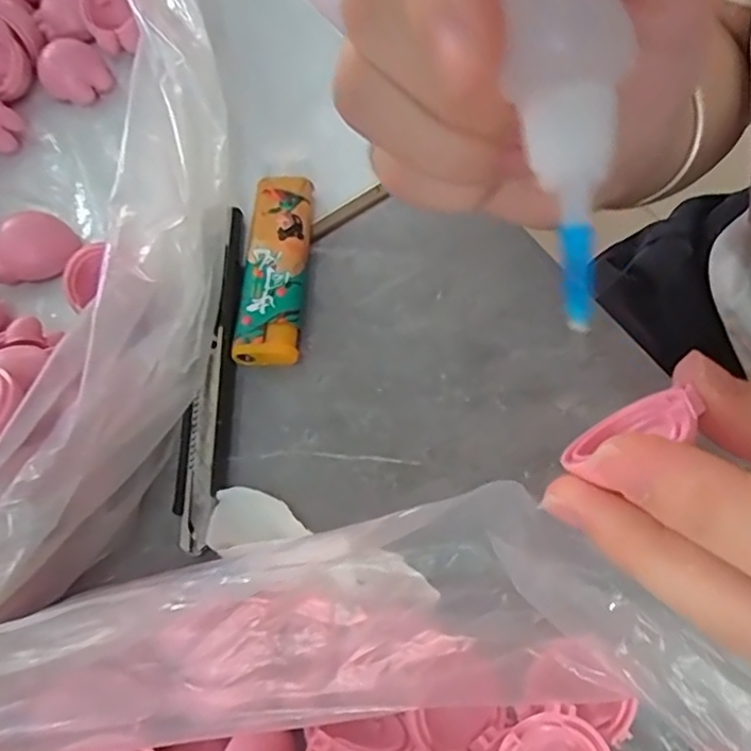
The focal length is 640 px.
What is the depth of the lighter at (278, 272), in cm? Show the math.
Edge pixels: (283, 175), (264, 367)
Physical span ≈ 7.3 cm
Span in pixels = √((283 - 264)² + (367 - 175)²) = 193 px
Distance from the camera = focal length × physical span / span in pixels = 640 × 7.3 / 193 = 24.2 cm
